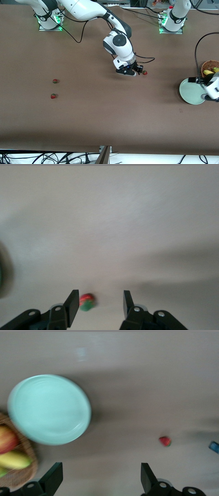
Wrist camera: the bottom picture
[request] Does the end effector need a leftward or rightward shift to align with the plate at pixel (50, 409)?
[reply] left
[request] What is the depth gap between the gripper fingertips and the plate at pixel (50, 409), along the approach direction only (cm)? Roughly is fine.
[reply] 20 centimeters
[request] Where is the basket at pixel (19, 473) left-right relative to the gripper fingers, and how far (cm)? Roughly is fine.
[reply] 29 centimeters left
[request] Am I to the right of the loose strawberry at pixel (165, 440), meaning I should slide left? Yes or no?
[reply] no
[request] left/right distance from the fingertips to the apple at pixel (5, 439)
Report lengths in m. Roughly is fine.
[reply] 0.26 meters left
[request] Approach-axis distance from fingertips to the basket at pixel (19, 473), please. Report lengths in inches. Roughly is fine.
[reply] 10 inches
